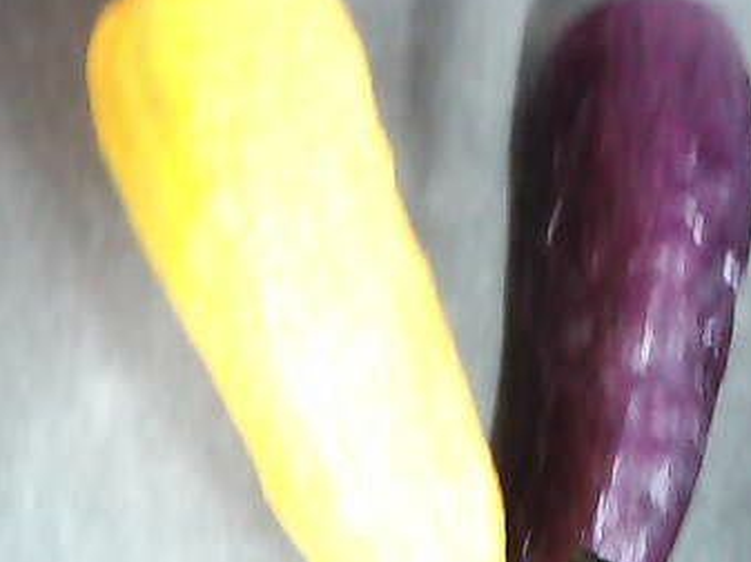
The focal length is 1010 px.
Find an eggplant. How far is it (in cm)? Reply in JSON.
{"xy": [636, 317], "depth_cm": 19.2}
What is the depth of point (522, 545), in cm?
21.3
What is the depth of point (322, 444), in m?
0.16
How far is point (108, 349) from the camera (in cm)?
18.6
